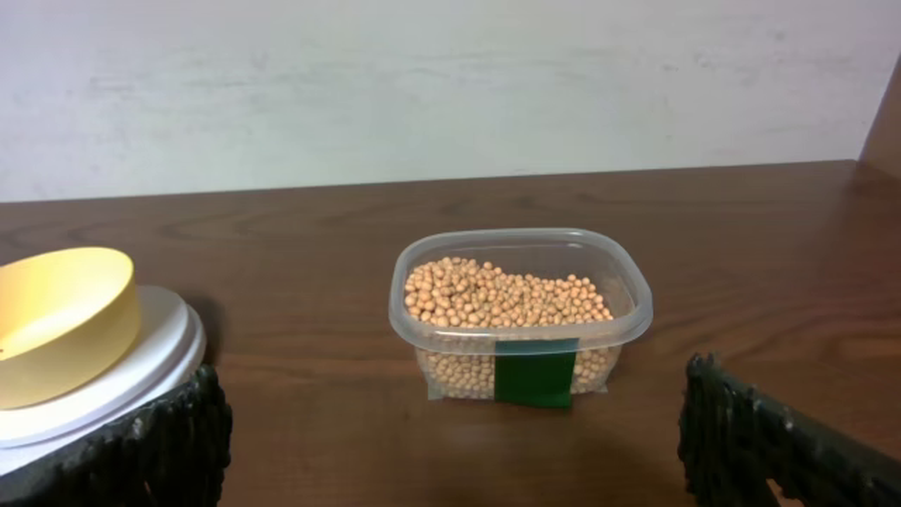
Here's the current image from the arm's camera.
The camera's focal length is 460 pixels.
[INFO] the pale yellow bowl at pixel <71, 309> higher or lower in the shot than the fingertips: higher
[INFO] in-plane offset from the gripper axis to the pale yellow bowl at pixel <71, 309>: left 10.5 in, down 3.9 in
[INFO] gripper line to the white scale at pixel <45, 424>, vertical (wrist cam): down 5.1 in
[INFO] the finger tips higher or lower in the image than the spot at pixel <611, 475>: higher
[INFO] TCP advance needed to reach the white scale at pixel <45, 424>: 4.8 in
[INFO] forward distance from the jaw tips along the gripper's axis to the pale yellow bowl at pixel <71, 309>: 7.9 in
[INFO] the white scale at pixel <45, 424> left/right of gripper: left
